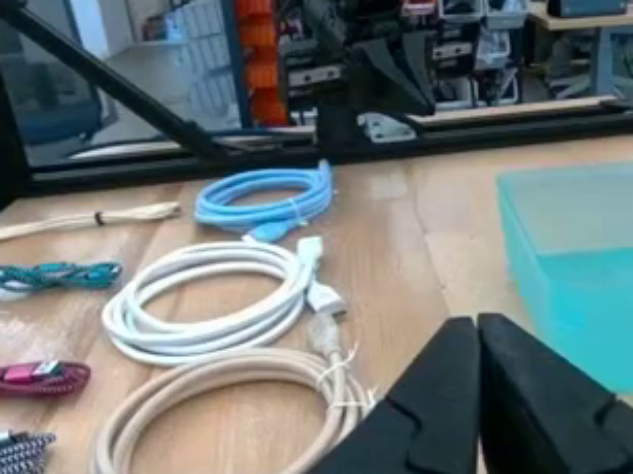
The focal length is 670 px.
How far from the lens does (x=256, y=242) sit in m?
0.566

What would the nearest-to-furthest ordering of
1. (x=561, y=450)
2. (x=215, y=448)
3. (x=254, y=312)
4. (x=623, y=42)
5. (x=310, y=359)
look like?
(x=561, y=450)
(x=215, y=448)
(x=310, y=359)
(x=254, y=312)
(x=623, y=42)

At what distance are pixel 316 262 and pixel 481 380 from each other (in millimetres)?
429

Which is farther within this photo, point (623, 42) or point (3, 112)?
point (623, 42)

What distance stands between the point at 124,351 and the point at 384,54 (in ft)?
0.986

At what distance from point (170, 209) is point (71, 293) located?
0.159m

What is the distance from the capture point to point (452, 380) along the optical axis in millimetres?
77

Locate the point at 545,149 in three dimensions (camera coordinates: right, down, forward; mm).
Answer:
(258, -98, 719)

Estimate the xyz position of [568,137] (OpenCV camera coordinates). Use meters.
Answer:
(0.292, -0.116, 0.738)

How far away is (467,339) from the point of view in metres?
0.091

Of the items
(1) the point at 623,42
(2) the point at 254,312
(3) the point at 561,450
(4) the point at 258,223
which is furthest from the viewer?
(1) the point at 623,42

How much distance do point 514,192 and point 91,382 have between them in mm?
297

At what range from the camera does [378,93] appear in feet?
1.798

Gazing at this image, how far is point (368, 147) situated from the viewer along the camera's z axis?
75.1 cm

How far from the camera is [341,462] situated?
6.1 cm

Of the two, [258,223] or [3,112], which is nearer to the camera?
[258,223]

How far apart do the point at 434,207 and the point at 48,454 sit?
14.68 inches

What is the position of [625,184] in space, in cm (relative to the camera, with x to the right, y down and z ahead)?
(22.0, -3.7, 44.7)

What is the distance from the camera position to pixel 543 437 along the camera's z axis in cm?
6.6

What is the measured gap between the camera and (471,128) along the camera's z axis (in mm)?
778

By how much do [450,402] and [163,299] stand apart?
46.0 cm

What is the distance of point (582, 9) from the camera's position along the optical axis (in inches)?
83.21

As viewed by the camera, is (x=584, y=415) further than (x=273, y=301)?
No
